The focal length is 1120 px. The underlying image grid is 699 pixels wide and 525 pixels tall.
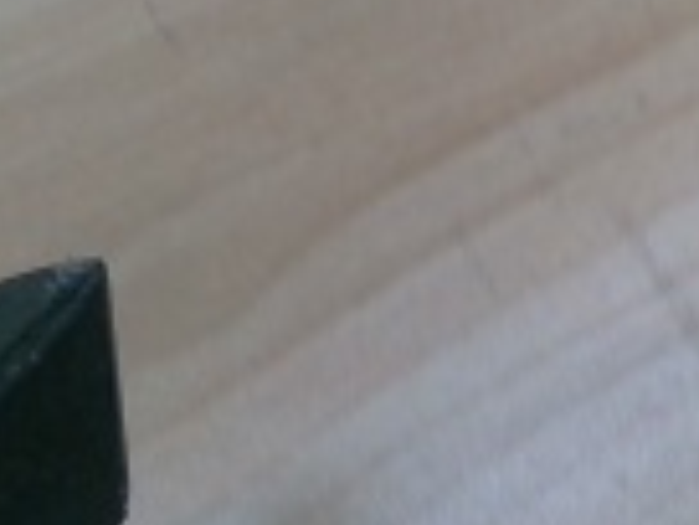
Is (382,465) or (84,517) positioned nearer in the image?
(84,517)

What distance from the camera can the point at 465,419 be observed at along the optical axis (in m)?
0.134

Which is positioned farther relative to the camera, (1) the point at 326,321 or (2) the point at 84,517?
(1) the point at 326,321

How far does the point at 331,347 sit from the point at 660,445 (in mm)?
42

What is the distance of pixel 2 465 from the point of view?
0.255ft

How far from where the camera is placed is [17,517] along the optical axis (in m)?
0.080

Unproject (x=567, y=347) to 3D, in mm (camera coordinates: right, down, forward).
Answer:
(27, 10, 135)

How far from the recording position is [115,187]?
0.512ft

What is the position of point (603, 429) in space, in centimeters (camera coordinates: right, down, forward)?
(3.0, 2.0, 13.0)

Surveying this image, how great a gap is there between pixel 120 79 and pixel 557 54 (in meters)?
0.062

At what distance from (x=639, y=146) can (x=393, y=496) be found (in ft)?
0.180

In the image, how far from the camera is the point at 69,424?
8.7 cm

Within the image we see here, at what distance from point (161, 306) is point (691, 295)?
0.067 metres

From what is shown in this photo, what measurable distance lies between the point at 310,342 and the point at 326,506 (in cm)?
2.1

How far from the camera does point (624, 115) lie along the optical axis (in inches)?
5.73

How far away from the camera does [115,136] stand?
15.9cm

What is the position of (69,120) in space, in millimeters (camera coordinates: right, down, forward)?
(-39, -20, 162)

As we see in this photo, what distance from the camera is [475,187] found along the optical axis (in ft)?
0.478

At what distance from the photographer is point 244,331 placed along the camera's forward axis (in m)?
0.144

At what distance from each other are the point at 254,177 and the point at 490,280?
0.036 metres
